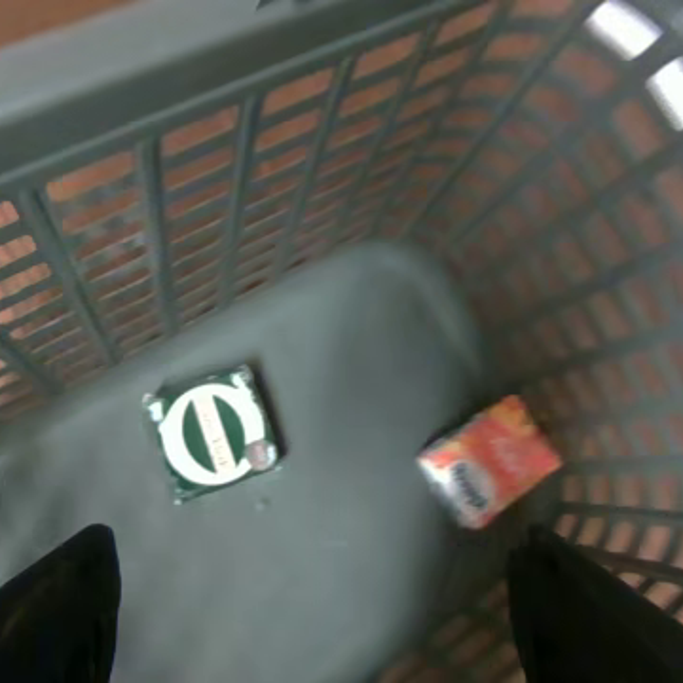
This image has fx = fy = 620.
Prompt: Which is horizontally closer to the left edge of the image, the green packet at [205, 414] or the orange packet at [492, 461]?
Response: The green packet

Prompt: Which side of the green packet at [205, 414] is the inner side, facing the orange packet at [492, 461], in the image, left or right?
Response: Right

